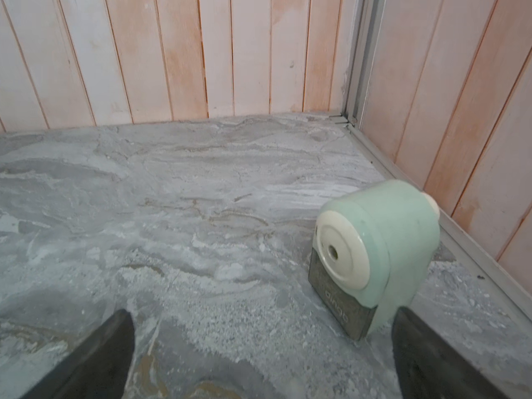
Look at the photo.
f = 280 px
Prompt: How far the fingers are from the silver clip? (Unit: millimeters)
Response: Not in frame

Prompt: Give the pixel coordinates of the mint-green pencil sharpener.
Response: x=378, y=248

